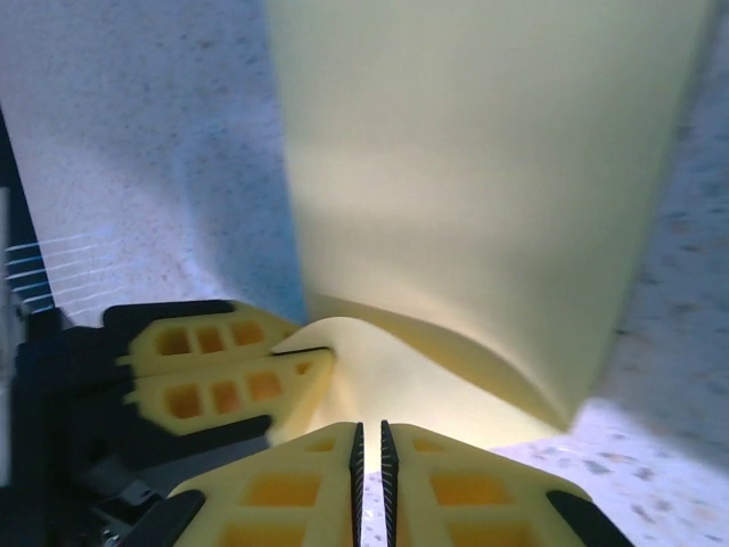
Please report the distance between the lens and pixel (416, 201).
=> 11.6 cm
Quick sanity check: pixel (556, 302) more than 4 cm out from the camera? Yes or no?
=> yes
Does this frame include the paper? Yes or no?
=> yes
